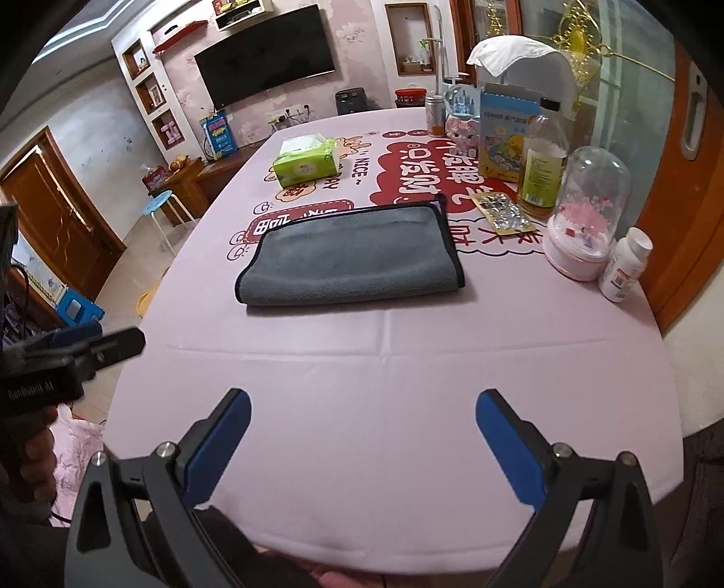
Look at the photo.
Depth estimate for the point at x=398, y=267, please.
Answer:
339 millimeters from the camera.
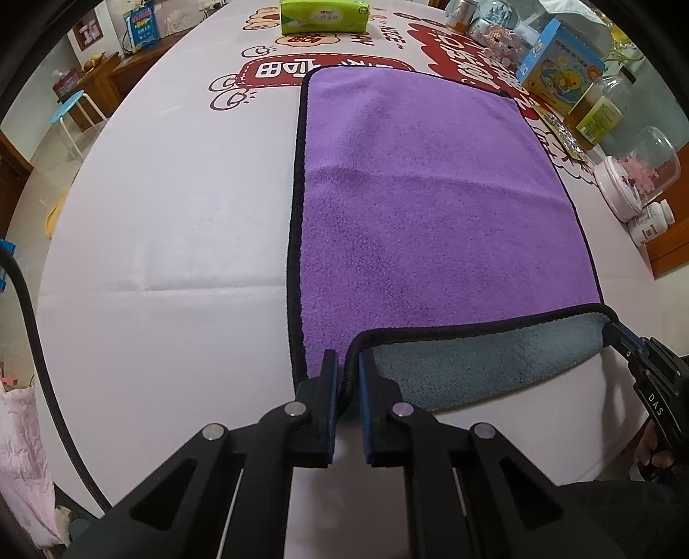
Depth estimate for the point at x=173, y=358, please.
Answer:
135 millimeters from the camera.
